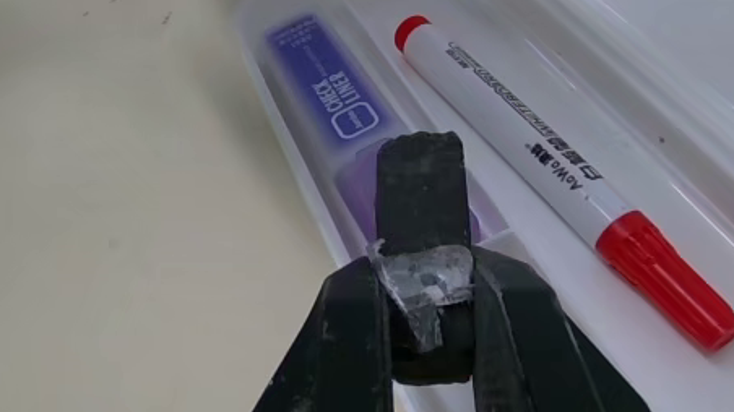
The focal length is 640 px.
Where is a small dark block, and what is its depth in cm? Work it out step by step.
Position in the image: (421, 206)
Endpoints: (376, 195), (467, 187)
Size in pixels = √((467 - 376)² + (195 - 187)²) = 91 px
Real size ≈ 1.4 cm
Depth = focal length × real size / size in pixels = 640 × 1.4 / 91 = 9.8 cm
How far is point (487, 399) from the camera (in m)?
0.079
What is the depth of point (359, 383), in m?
0.069
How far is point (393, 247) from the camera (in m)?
0.095
